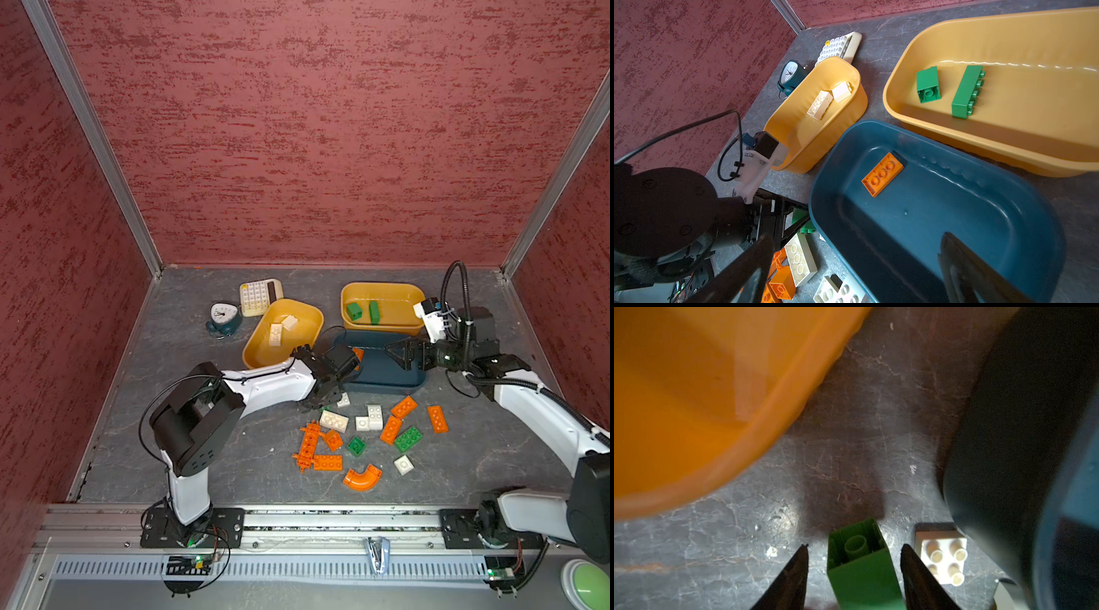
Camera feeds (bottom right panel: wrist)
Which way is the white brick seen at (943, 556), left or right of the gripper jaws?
Right

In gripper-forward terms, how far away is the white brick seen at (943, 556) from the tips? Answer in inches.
Approx. 0.3 in

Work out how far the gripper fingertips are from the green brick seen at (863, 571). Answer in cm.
Approx. 1.0 cm

